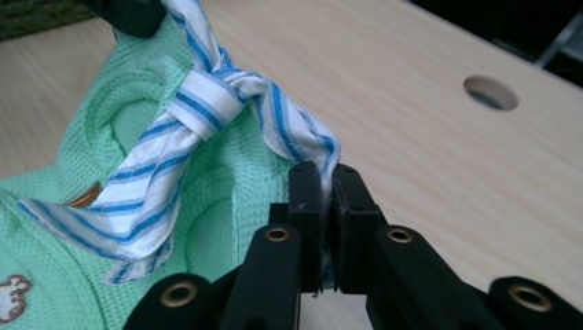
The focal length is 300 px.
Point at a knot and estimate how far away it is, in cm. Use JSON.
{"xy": [205, 106], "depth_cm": 8.5}
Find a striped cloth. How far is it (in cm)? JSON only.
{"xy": [123, 227], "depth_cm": 8.9}
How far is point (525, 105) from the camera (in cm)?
26.5
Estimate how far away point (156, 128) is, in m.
0.091
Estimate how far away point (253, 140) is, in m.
0.100
